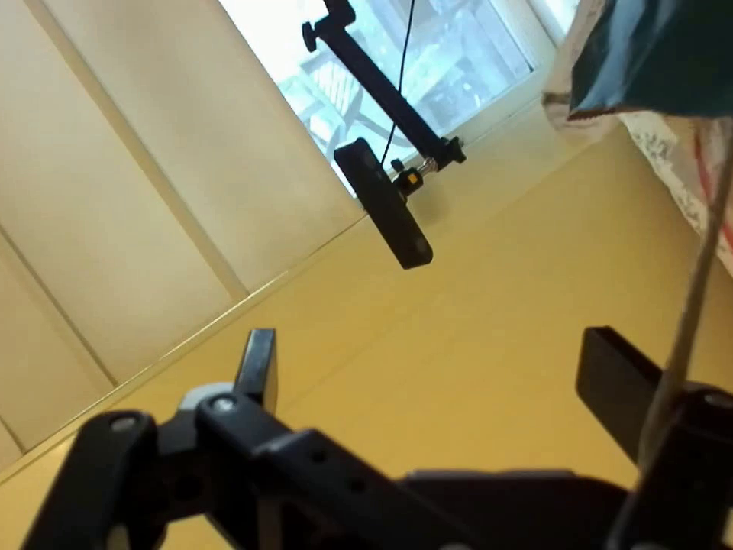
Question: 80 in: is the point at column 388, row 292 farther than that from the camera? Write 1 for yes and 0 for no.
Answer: 0

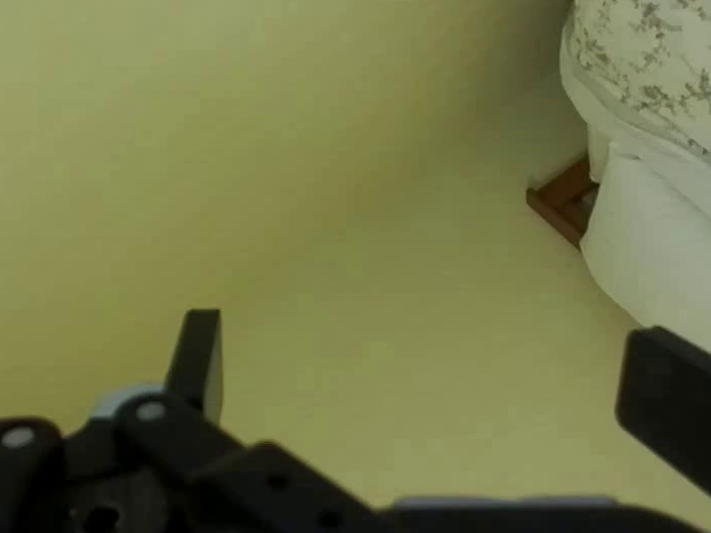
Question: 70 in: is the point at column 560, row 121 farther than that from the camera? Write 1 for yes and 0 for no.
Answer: 1

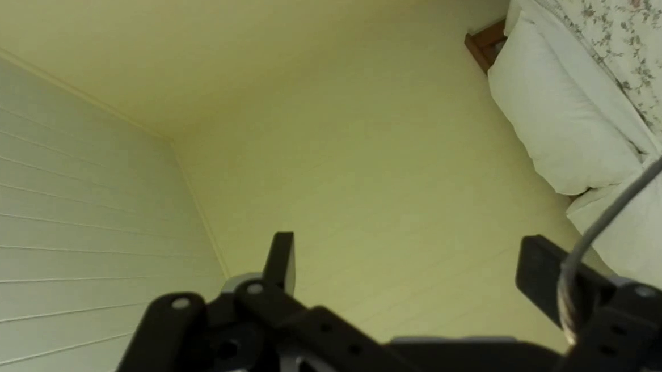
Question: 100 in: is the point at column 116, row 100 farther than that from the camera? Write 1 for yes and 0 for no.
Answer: 0

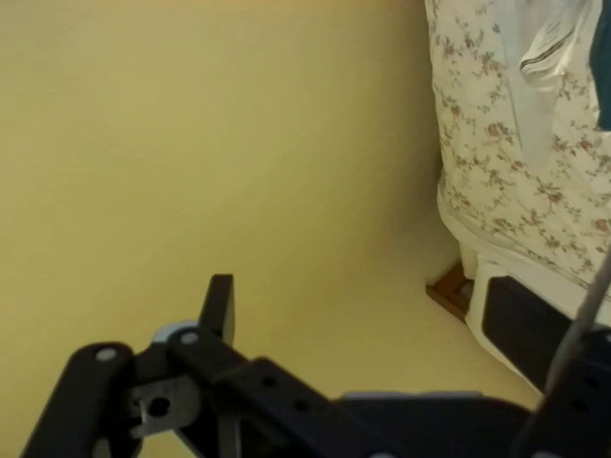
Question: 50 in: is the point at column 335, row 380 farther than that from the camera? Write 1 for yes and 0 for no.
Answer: 1

